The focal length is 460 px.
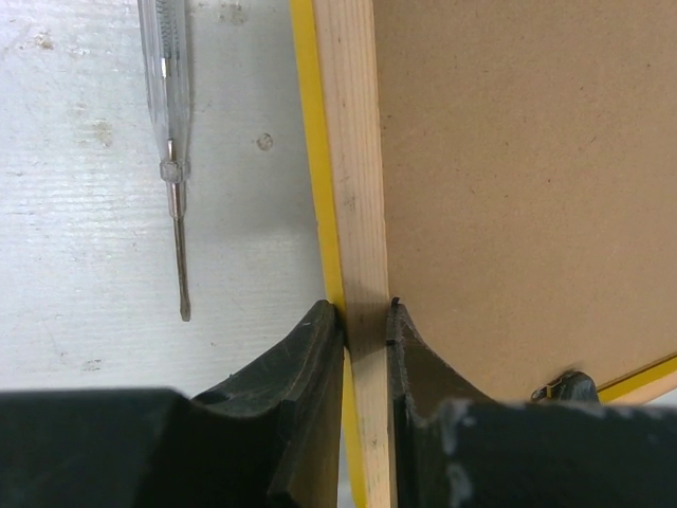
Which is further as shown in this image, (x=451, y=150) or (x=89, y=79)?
(x=89, y=79)

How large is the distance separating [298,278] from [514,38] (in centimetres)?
13.3

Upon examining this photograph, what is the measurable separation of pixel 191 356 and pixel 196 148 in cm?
9.8

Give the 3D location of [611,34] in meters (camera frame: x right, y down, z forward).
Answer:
(0.093, -0.075, 0.147)

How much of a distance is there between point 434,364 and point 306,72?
0.252 feet

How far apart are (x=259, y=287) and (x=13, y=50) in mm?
121

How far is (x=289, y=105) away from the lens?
7.22 inches

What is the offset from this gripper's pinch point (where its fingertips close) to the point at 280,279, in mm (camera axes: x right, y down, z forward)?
(-35, -7, 66)

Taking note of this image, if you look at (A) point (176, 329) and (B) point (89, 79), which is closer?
(B) point (89, 79)

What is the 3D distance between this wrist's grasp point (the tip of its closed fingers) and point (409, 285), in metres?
0.02

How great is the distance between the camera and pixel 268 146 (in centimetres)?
18.9

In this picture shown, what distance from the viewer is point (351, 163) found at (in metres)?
0.12

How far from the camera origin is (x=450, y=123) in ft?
0.45

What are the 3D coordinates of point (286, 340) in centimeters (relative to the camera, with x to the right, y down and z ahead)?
(-1.2, 2.0, 10.7)

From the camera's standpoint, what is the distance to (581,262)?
0.18 metres

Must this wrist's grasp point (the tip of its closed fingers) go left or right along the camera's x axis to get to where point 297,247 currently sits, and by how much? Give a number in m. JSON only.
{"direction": "left", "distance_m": 0.026}

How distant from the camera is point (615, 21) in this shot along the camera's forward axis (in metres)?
0.15

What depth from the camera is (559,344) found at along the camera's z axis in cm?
19.4

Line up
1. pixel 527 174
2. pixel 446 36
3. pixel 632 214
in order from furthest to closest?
pixel 632 214, pixel 527 174, pixel 446 36

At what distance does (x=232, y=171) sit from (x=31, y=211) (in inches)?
2.94

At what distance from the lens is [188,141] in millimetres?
182

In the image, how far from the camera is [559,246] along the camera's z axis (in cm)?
17.1

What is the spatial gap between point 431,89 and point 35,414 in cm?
12.4

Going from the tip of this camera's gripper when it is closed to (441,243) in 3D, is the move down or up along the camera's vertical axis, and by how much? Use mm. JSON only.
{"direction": "up", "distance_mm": 22}

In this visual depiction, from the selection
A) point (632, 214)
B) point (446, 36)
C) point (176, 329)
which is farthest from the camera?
point (176, 329)

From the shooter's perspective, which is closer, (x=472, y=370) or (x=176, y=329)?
(x=472, y=370)

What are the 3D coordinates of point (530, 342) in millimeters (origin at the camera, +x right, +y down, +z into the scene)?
(81, 37, 187)
